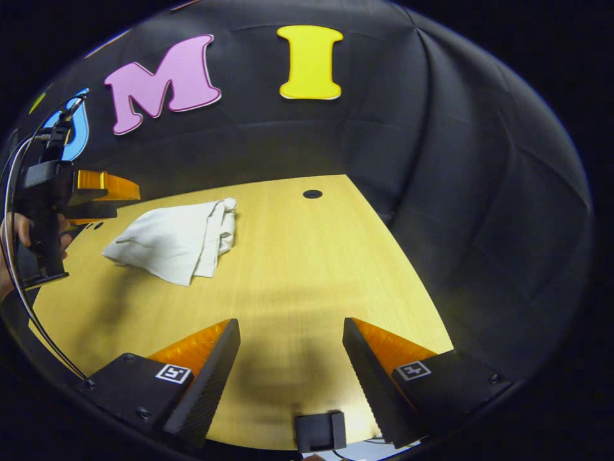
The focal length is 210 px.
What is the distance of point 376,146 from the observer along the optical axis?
609 mm

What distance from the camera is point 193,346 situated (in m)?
0.089

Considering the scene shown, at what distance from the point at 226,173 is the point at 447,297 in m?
0.905

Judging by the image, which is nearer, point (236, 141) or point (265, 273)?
point (265, 273)

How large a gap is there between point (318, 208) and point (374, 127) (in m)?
0.372

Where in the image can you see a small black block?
(320, 432)

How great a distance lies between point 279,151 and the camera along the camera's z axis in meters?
0.591

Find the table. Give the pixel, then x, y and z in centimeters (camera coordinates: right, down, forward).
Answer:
(294, 268), at (-2.1, 7.5, 35.0)

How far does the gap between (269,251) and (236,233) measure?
111mm

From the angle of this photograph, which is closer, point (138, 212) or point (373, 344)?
point (373, 344)

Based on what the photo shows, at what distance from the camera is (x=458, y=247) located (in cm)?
51.9

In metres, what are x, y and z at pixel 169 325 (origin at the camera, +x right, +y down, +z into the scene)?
(-0.217, 0.174, 0.240)

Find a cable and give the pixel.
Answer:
[13, 256]

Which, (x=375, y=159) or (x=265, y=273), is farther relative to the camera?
(x=375, y=159)

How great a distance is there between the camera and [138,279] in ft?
1.047

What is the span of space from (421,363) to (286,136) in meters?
0.632

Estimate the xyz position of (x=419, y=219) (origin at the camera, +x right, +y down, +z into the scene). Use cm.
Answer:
(38.8, -4.3, 62.6)

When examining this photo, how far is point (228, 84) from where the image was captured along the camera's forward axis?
0.373 metres

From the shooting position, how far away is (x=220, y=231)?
38.7 centimetres

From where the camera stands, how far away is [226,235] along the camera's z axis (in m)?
0.394
